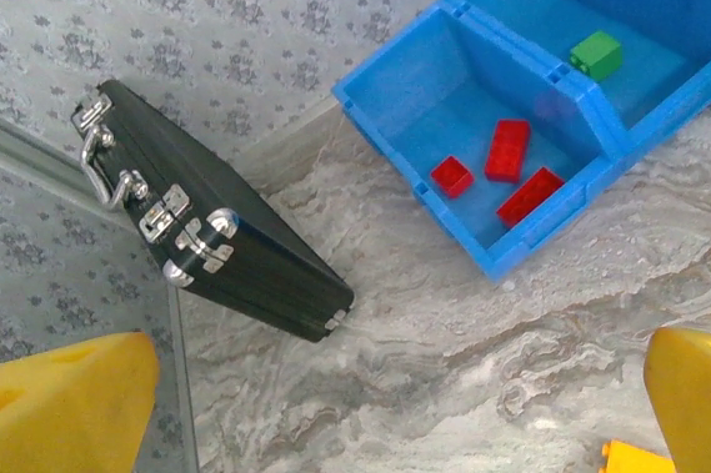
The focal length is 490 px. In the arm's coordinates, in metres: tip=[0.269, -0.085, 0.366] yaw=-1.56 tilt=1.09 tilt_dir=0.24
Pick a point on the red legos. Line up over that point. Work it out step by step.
Red legos: pixel (506, 150)
Going straight down, the gripper lands at: (588, 467)
Gap right in the image ≈ -0.018 m
Gap up in the image ≈ 0.275 m
Image right, in the arm's axes = (cos(yaw), sin(yaw)) = (cos(-1.56), sin(-1.56)) = (0.011, -1.000)
Image up, in the arm's axes = (-sin(yaw), cos(yaw)) = (1.000, 0.011)
Move = gap right × image right + gap up × image up = -0.018 × (0.011, -1.000) + 0.275 × (1.000, 0.011) = (0.275, 0.021) m
New position = tip + move = (0.269, -0.085) + (0.275, 0.021) = (0.544, -0.064) m
Length of the move = √(0.275² + 0.021²) = 0.276 m
Lined up before the move (within 0.02 m)? 0.276 ≥ 0.02, so no
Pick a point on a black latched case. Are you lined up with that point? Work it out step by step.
Black latched case: pixel (204, 229)
Going straight down, the gripper lands at: (588, 467)
Gap right in the image ≈ -0.200 m
Gap up in the image ≈ 0.133 m
Image right, in the arm's axes = (cos(yaw), sin(yaw)) = (cos(-1.56), sin(-1.56)) = (0.011, -1.000)
Image up, in the arm's axes = (-sin(yaw), cos(yaw)) = (1.000, 0.011)
Move = gap right × image right + gap up × image up = -0.200 × (0.011, -1.000) + 0.133 × (1.000, 0.011) = (0.131, 0.201) m
New position = tip + move = (0.269, -0.085) + (0.131, 0.201) = (0.400, 0.116) m
Length of the move = √(0.131² + 0.201²) = 0.240 m
Lined up (within 0.02 m)? 0.240 ≥ 0.02, so no
